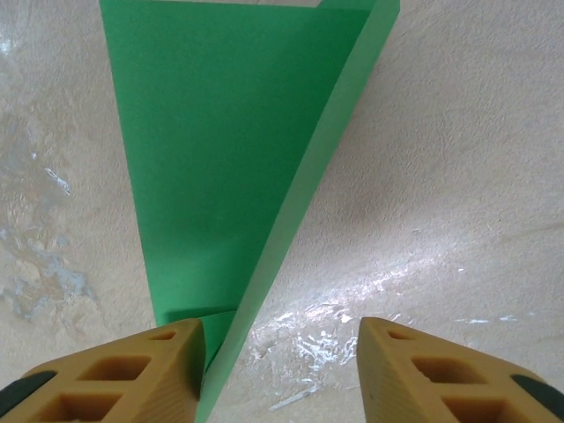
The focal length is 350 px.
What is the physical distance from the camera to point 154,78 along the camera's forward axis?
106mm

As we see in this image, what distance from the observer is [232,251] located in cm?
12.2

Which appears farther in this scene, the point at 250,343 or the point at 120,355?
the point at 250,343

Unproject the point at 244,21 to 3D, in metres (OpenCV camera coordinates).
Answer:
(-0.010, -0.054, 0.100)

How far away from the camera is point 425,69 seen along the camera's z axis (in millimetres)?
104

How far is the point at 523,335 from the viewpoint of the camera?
0.419 feet

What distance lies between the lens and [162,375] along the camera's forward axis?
64 mm

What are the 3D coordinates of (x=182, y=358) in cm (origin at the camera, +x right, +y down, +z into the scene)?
(-2.1, 3.3, 7.6)

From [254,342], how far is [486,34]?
0.13 metres

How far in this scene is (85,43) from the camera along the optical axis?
11.3 cm

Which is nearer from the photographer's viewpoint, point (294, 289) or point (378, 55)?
point (378, 55)

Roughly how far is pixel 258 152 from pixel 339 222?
38 mm

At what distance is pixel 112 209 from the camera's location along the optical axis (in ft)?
0.43

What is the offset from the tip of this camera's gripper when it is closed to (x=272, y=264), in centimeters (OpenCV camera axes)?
(-0.3, -1.4, 3.4)

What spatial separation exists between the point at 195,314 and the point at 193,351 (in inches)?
1.89

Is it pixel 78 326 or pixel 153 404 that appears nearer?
pixel 153 404

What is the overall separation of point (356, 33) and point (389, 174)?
0.04 m

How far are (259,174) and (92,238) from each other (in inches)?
2.94

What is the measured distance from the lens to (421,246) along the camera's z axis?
122 mm

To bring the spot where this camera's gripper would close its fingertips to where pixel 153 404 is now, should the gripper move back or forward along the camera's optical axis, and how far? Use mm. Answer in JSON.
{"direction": "back", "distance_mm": 34}

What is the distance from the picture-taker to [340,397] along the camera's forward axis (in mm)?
147

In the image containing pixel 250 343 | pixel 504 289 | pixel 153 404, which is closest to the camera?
pixel 153 404

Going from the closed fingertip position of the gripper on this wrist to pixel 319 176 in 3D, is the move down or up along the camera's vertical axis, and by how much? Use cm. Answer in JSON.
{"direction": "up", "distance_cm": 4.5}

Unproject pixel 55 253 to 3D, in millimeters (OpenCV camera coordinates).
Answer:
(-92, 18, 141)

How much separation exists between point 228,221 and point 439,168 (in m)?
0.07

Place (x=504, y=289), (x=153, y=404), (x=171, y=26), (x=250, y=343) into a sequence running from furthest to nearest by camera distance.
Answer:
(x=250, y=343), (x=504, y=289), (x=171, y=26), (x=153, y=404)

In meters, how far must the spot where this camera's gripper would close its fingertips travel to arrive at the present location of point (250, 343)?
0.06
